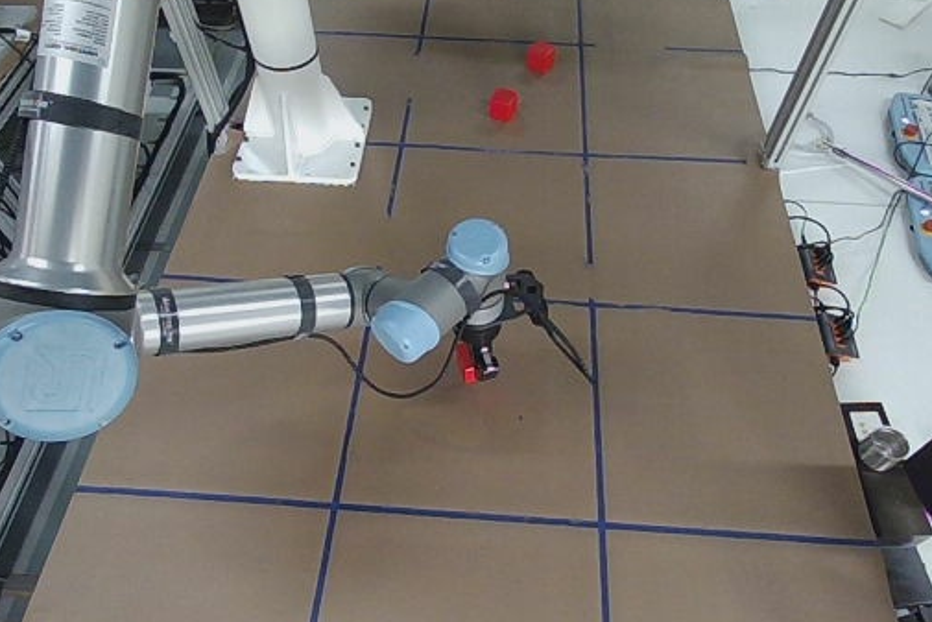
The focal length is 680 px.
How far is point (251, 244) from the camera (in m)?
1.320
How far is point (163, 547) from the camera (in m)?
0.989
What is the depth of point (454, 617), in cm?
93.4
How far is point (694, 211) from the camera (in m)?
1.372
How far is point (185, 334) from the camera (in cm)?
76.3
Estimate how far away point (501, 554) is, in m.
0.982
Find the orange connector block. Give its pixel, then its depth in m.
(816, 255), 1.387 m
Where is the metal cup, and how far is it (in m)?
(883, 449), 1.085 m
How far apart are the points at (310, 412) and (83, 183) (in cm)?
61.5
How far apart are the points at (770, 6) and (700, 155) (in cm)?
85.1
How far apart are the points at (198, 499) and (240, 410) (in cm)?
15.4
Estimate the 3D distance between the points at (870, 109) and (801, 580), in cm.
129.4
